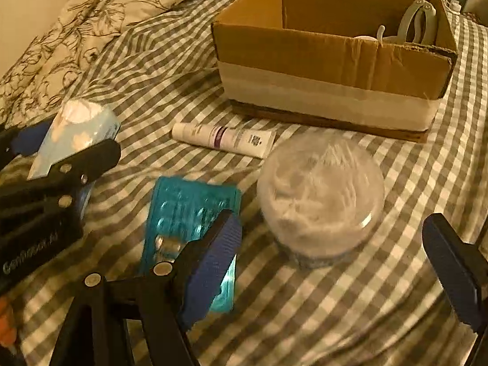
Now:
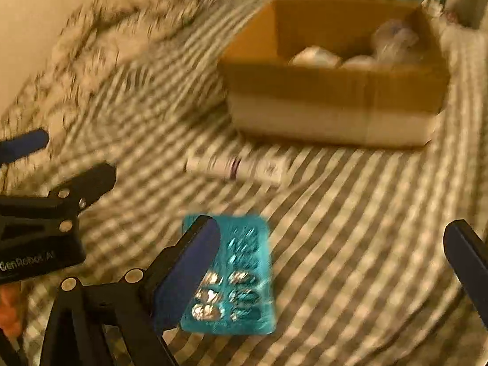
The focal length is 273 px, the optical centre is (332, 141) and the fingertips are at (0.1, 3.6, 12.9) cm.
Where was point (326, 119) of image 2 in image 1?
[318, 96]
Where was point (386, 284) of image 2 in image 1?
[359, 277]
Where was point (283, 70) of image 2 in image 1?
[274, 36]
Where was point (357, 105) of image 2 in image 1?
[351, 83]
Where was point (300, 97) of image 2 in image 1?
[291, 67]
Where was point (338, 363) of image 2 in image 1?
[293, 356]
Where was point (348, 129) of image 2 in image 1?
[340, 108]
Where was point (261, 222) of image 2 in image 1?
[236, 194]
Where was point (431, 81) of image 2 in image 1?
[432, 60]
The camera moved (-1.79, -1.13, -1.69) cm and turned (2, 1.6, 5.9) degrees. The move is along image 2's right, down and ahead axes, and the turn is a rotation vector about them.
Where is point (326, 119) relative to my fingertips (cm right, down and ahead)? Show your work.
Match in image 1: (318, 96)
Lens distortion: small
Corrected for the turn = (318, 96) rotated by (-2, -1.6, -5.9) degrees = (306, 108)
Parallax in x = 306 - 326 = -20 px
Pixels from centre = 306 - 332 = -26 px
Depth = (focal length * move right - pixels from centre * move ahead) / parallax = (273 * (-1.79) - (-26) * (-1.69)) / (-20) = (-488.67 - 43.94) / (-20) = -532.61 / (-20) = 26.6 cm
Right of the camera = (x - centre x) * depth / focal length = (326 - 332) * 26.6 / 273 = -0.6 cm
Down from the camera = (y - centre y) * depth / focal length = (119 - 141) * 26.6 / 273 = -2.1 cm
From the fingertips = (right, down, depth) - fingertips = (-0.6, -2.1, 26.6) - (0.1, 3.6, 12.9) = (-0.7, -5.7, 13.7) cm
Would closing now pinch that exact spot? no
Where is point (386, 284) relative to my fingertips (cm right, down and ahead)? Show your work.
Match in image 1: (359, 277)
Lens distortion: too large to triangulate
Depth by eye: about 19.2 cm
Right of the camera: about 4.2 cm
Down from the camera: about 11.3 cm
From the fingertips = (right, down, depth) - fingertips = (4.2, 11.3, 19.2) - (0.1, 3.6, 12.9) = (4.1, 7.7, 6.3) cm
Would closing now pinch that exact spot? no
